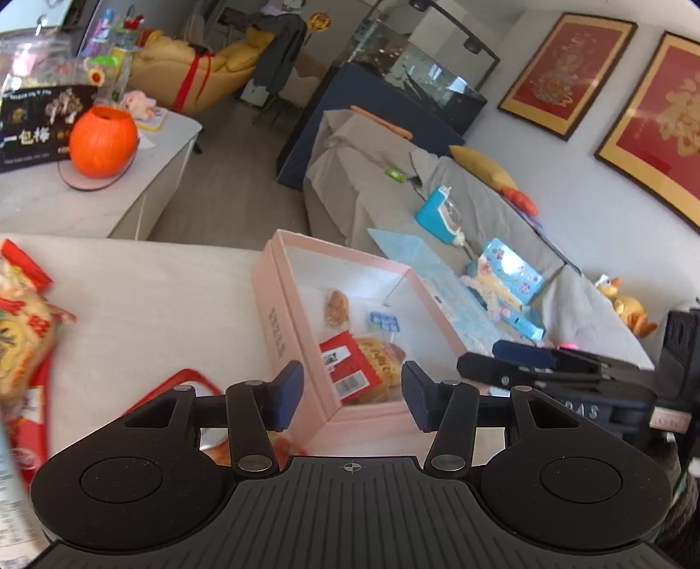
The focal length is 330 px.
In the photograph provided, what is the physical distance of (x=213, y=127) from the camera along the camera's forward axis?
7.201ft

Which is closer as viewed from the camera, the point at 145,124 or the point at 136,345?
the point at 136,345

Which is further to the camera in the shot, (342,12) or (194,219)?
(342,12)

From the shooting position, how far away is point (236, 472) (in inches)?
2.24

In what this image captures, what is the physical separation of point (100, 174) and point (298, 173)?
161.1cm

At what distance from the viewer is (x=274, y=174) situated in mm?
2085

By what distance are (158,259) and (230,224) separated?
1.175 meters

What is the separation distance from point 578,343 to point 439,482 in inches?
44.30

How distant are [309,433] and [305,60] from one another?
10.194 ft

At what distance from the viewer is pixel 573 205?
1262 millimetres

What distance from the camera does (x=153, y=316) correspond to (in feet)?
0.765

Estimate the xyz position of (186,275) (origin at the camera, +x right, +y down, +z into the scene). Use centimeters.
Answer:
(-16.0, -1.4, 28.8)

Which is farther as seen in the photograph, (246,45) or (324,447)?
(246,45)

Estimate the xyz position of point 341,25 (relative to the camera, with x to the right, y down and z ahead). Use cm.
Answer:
(-17.7, -421.8, 398.0)

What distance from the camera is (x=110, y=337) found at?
194 millimetres

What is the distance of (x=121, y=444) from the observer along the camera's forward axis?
2.19 inches

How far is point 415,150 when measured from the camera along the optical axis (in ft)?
5.848

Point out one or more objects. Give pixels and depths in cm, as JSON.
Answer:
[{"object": "pink box", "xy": [281, 305], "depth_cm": 26.9}]
